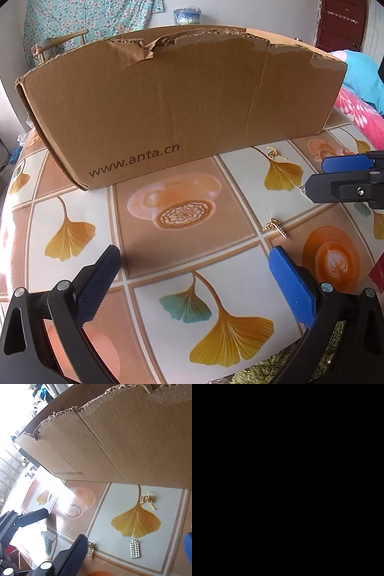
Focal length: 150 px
Input: Tell me the distance between the camera and the point at 82,480.
Output: 21.8cm
Input: Estimate how far from the lens the point at 94,427 is.
Output: 10.7cm
Input: which is deeper the point at 57,561 or the point at 21,442
Output: the point at 21,442
Input: Which one is deeper in the image, the point at 27,437 or the point at 35,532?
Output: the point at 35,532
Input: please estimate depth for the point at 24,552
Output: 21.8cm
Input: Length of the straight line joining the point at 24,552 and the point at 21,442?
Output: 18.1cm
